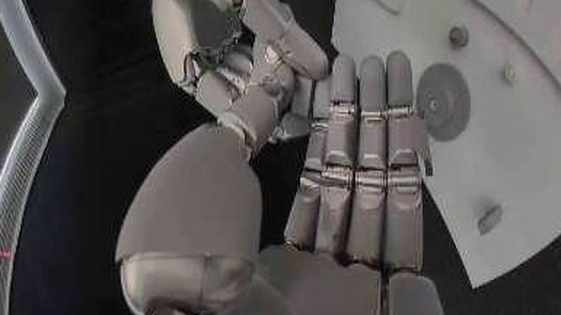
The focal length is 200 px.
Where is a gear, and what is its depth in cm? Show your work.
Pixel: (443, 96)
Edge pixels: (443, 63), (443, 140)
Size in the image = 140 - 63 = 77 px
True size ~ 5.7 cm
Depth = focal length * true size / size in the image = 200 * 5.7 / 77 = 14.8 cm
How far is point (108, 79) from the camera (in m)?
1.08
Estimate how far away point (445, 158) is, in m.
0.15
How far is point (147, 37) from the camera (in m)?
1.07
